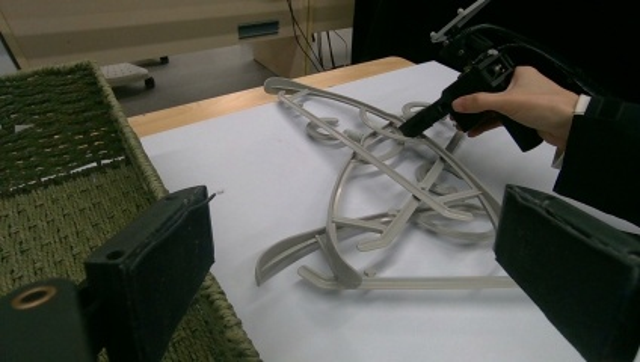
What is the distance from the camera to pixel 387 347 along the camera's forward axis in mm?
241

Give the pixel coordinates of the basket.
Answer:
[126,144]

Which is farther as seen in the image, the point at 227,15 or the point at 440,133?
the point at 227,15

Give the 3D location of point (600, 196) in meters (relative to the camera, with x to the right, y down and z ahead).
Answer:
(0.261, 0.015, 0.303)

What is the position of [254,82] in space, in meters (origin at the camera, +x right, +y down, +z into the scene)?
(-0.376, -0.561, 1.859)

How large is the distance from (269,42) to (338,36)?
47.3cm

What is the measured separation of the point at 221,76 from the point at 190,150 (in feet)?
5.374

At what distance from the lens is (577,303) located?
68mm

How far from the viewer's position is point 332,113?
499mm

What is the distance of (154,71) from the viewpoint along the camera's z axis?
186.3cm

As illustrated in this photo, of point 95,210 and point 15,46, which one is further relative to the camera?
point 15,46

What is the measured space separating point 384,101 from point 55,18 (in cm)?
117.8

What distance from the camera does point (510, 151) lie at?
18.00 inches

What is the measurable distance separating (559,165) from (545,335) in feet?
0.540

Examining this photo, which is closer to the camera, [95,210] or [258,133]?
[95,210]

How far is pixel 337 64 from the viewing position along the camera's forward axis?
6.409 ft

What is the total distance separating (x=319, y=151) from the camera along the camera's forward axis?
0.422 metres

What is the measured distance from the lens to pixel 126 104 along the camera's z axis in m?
1.574
